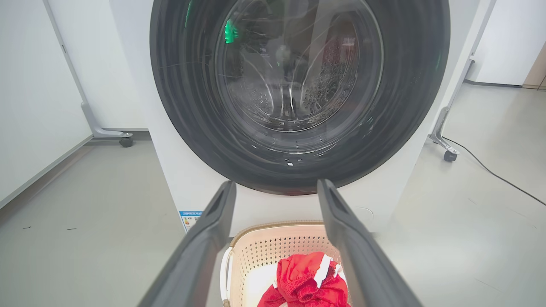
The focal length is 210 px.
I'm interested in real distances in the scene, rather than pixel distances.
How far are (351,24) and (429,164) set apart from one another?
894 mm

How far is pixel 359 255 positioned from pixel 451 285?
672 millimetres

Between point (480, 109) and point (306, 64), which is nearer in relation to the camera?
point (306, 64)

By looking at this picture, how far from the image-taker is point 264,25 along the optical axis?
0.348 m

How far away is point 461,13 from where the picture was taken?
309 millimetres

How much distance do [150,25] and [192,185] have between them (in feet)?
1.041

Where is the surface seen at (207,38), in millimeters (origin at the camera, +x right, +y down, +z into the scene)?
(-106, -177, 324)

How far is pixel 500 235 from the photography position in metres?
0.628

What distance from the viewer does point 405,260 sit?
0.551m

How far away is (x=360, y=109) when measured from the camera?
40.7 cm

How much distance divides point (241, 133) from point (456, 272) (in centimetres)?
65.5

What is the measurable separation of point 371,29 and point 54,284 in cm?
88.0

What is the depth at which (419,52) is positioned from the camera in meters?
0.311

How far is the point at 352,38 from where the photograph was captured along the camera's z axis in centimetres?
36.3

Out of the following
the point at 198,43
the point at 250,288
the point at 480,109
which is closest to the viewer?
the point at 198,43

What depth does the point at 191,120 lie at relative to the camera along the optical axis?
0.359 meters

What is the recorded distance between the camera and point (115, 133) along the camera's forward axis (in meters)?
1.002

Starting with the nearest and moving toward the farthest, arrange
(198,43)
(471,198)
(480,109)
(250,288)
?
(198,43), (250,288), (471,198), (480,109)

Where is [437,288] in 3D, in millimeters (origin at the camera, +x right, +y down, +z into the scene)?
(395, 335, 489)

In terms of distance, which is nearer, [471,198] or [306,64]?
[306,64]

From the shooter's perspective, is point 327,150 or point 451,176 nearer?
point 327,150

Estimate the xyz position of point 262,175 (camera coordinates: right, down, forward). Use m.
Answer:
(-0.022, 0.050, 0.411)

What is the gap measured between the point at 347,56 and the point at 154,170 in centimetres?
83.0
